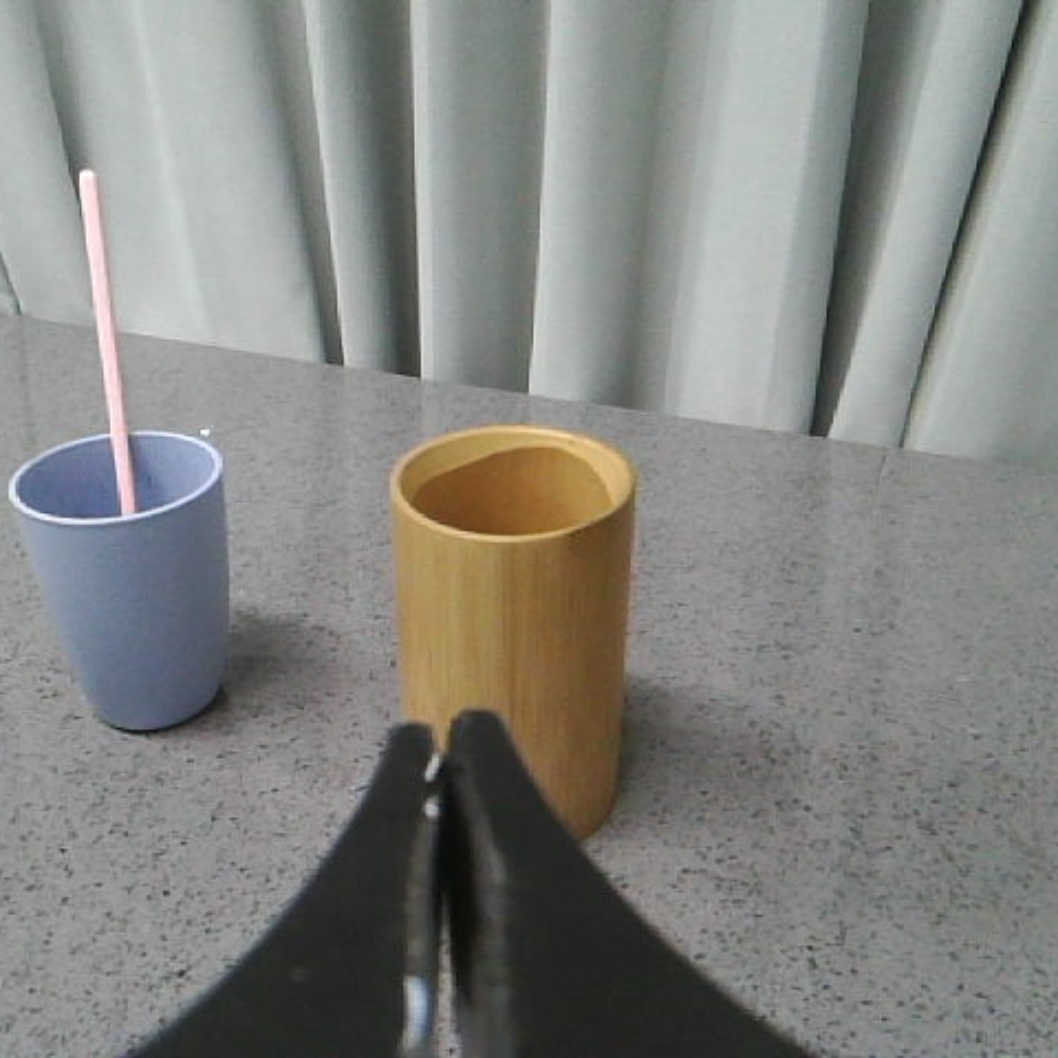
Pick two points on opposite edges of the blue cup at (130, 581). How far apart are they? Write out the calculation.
Actual size: about 6.8 cm
Opposite edges: (40, 588), (227, 575)
Apparent size = sqrt((227 - 40)^2 + (588 - 575)^2) = 187 px
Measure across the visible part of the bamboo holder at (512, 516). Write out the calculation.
Actual size: about 7.2 cm
Opposite edges: (400, 631), (624, 631)
Apparent size = 624 - 400 = 224 px
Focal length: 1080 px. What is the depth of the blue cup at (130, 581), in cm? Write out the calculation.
Distance from the camera = focal length * actual size / apparent size = 1080 * 6.8 / 187 = 39.3 cm
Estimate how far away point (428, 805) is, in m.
0.093
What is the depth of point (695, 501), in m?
0.605
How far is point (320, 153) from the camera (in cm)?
75.1
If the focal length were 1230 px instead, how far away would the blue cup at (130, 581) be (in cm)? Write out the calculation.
Distance from the camera = focal length * actual size / apparent size = 1230 * 6.8 / 187 = 44.7 cm
